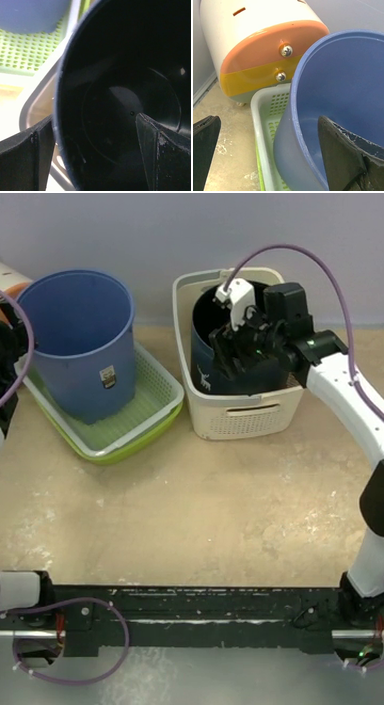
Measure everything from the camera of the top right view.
The green tray at (266, 108) sideways from the fingers: how far? Answer in a sentence. The left/right displacement of the green tray at (266, 108) relative to the tool tip is 1.7 cm to the left.
How far must the end effector move forward until its tips are level with the green tray at (266, 108)? Answer in a sentence. Moving straight along its axis, the tool tip reaches the level of the green tray at (266, 108) after 16.0 cm.
